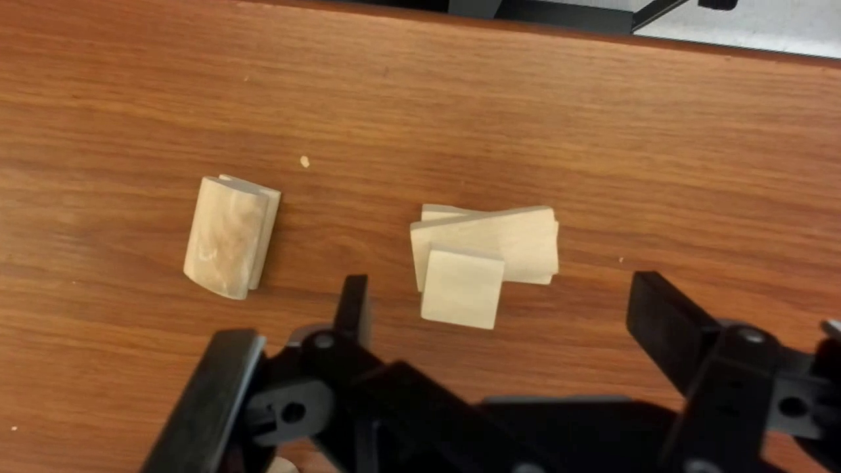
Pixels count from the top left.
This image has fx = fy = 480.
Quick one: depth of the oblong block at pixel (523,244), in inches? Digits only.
9
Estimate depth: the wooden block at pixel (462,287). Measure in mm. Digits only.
217
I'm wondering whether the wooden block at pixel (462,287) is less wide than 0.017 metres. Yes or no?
no
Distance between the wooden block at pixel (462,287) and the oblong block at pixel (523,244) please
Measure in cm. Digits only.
3
